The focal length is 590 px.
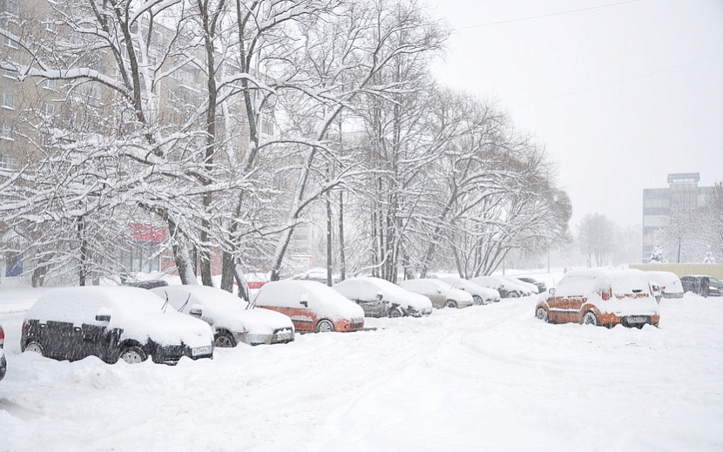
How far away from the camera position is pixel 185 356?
1028 centimetres

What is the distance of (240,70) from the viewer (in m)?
22.8

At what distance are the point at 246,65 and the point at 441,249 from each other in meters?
20.2

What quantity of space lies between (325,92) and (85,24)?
7.96 metres

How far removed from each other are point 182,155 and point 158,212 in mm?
1726

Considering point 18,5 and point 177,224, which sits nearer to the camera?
point 177,224

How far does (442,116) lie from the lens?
112 feet

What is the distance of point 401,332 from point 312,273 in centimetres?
2862

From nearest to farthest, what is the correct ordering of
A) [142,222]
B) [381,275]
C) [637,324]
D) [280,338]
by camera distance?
[280,338] < [637,324] < [142,222] < [381,275]

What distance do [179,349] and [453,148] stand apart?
2878 cm

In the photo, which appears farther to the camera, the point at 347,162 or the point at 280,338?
the point at 347,162

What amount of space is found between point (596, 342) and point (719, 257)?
6968 centimetres

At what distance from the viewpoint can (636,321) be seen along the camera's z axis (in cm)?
1639

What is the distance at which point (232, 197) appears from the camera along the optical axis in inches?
755

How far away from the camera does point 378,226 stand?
33125mm

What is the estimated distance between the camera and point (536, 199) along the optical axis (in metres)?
44.8

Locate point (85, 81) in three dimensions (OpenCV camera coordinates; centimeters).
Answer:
(-819, -430, 1756)

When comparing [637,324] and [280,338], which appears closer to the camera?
[280,338]

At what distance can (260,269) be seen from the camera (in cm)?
3250

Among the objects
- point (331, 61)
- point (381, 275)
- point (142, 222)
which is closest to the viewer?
point (142, 222)

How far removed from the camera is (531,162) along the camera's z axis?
4066 cm

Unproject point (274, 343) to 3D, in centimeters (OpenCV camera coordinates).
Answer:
(-191, 259, 1302)

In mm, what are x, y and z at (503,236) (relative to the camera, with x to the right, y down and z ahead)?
(10330, 758, 42875)
